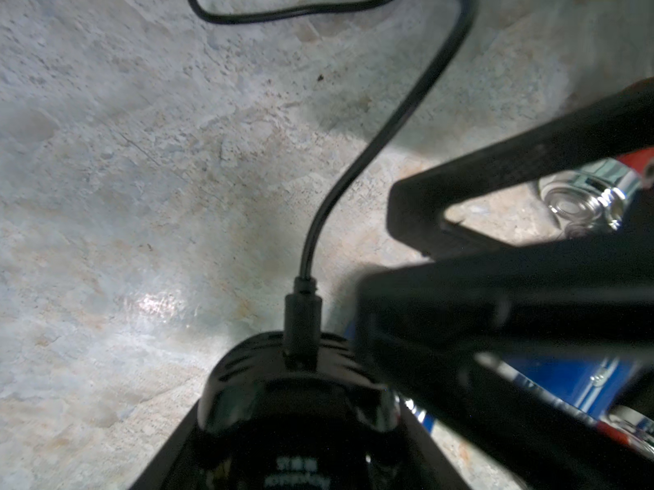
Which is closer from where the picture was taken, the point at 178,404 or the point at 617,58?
the point at 178,404

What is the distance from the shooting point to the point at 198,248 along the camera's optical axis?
0.378 ft

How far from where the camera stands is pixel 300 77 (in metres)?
0.11

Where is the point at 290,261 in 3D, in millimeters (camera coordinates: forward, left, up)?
(129, 18, -7)

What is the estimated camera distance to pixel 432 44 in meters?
0.13

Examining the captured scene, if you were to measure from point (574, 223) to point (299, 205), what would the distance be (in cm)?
13.7

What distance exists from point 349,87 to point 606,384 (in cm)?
19.1

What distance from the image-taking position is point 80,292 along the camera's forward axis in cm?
10.4

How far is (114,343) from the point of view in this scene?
112 millimetres

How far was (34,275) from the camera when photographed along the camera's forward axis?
0.323ft

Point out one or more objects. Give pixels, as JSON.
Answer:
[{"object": "black shaver", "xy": [284, 394]}]

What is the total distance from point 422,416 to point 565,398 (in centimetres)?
8.1

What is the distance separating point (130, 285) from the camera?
0.11 metres

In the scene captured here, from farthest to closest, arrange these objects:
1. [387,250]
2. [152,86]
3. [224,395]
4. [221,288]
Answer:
[387,250]
[221,288]
[152,86]
[224,395]

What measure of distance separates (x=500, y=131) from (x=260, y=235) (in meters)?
0.13

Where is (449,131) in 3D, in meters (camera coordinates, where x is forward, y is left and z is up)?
(0.137, -0.056, 0.050)

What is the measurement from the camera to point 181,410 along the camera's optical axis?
0.13 meters

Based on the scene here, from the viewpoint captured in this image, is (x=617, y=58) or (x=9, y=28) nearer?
(x=9, y=28)
